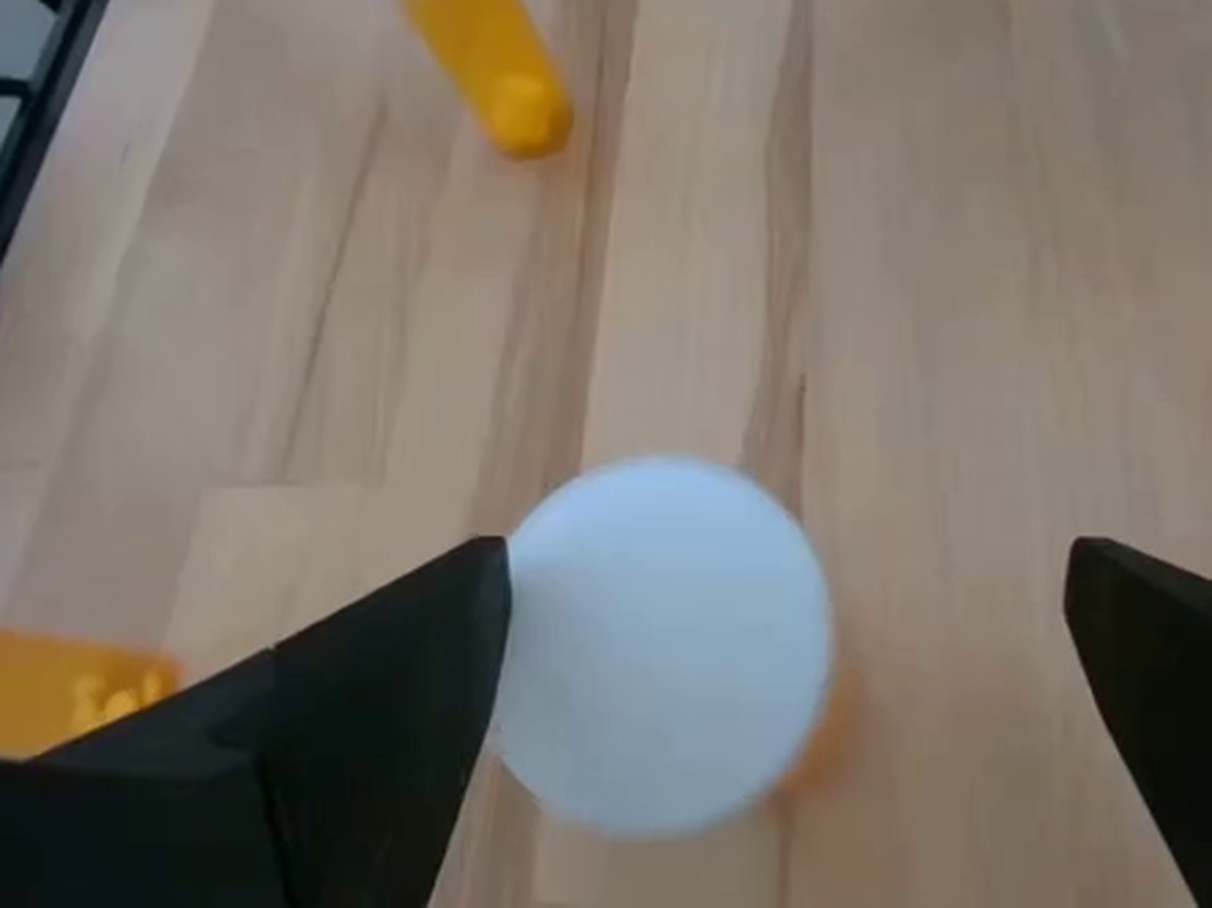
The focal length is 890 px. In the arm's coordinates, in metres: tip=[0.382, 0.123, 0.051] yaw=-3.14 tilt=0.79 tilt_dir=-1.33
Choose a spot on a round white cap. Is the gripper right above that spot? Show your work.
Round white cap: pixel (663, 687)
Where the gripper would land: (786, 569)
Offset right in the picture ≈ -0.015 m
Offset up in the picture ≈ -0.014 m
Picture right, in the arm's axes = (cos(yaw), sin(yaw)) = (cos(-3.14), sin(-3.14)) = (-1.000, -0.002)
Picture up, in the arm's axes = (-sin(yaw), cos(yaw)) = (0.002, -1.000)
Move = offset right × picture right + offset up × picture up = -0.015 × (-1.000, -0.002) + (-0.014) × (0.002, -1.000) = (0.015, 0.014) m
New position = tip + move = (0.382, 0.123) + (0.015, 0.014) = (0.397, 0.137) m
Distance to move = √(0.015² + 0.014²) = 0.021 m
Lined up (within 0.02 m)? 0.021 ≥ 0.02, so no
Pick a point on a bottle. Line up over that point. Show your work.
Bottle: pixel (474, 20)
Where the gripper would land: (786, 569)
Offset right in the picture ≈ -0.065 m
Offset up in the picture ≈ 0.125 m
Picture right, in the arm's axes = (cos(yaw), sin(yaw)) = (cos(-3.14), sin(-3.14)) = (-1.000, -0.002)
Picture up, in the arm's axes = (-sin(yaw), cos(yaw)) = (0.002, -1.000)
Move = offset right × picture right + offset up × picture up = -0.065 × (-1.000, -0.002) + 0.125 × (0.002, -1.000) = (0.065, -0.125) m
New position = tip + move = (0.382, 0.123) + (0.065, -0.125) = (0.447, -0.002) m
Distance to move = √(0.065² + (-0.125)²) = 0.141 m
Lined up already (within 0.02 m)? 0.141 ≥ 0.02, so no
